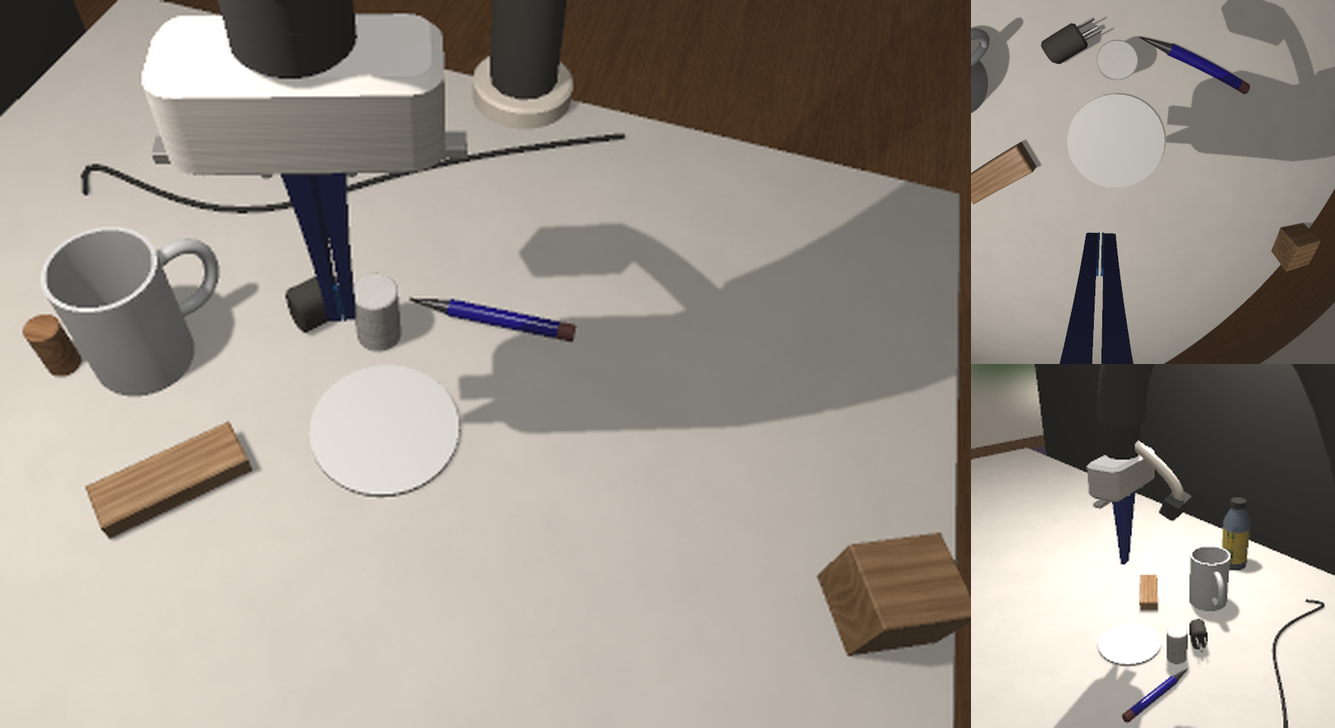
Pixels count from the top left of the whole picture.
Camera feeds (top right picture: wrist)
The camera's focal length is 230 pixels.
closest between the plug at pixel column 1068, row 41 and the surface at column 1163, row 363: The plug at pixel column 1068, row 41
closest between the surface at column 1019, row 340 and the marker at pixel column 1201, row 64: The marker at pixel column 1201, row 64
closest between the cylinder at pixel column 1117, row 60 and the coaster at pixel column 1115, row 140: The cylinder
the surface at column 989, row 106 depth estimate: 0.190m
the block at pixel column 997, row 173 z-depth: 0.204m
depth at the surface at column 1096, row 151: 0.231m
